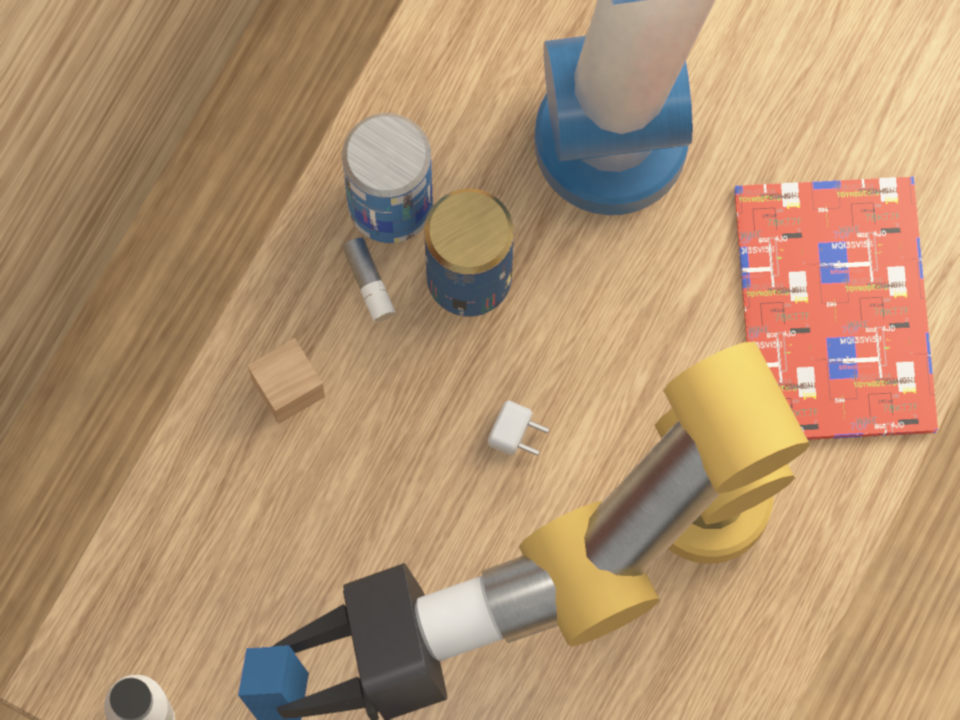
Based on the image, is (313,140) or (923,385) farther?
(313,140)

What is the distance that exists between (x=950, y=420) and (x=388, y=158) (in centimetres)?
100.4

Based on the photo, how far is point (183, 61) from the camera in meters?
3.089

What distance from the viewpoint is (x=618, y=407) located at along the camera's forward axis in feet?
7.887

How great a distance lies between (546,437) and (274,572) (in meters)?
0.231

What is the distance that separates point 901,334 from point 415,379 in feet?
1.226

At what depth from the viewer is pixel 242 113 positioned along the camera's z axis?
10.608 feet

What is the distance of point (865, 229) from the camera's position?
95.74 inches

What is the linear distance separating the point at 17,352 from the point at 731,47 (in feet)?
2.893

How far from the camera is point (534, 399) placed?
2.405m

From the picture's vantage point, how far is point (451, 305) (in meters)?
2.398

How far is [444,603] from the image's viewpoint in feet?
7.225

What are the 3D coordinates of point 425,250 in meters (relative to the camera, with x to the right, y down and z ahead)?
(-0.041, -0.082, 2.343)

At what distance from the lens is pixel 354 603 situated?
2224mm

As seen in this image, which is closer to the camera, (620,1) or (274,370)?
(620,1)

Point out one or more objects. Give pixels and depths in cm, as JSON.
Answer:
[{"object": "block", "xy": [271, 681], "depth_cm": 221.6}, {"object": "bottle", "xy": [137, 700], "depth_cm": 224.0}]

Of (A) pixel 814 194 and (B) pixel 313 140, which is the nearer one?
(A) pixel 814 194

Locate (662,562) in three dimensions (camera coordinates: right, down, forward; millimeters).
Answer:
(138, 153, 2372)
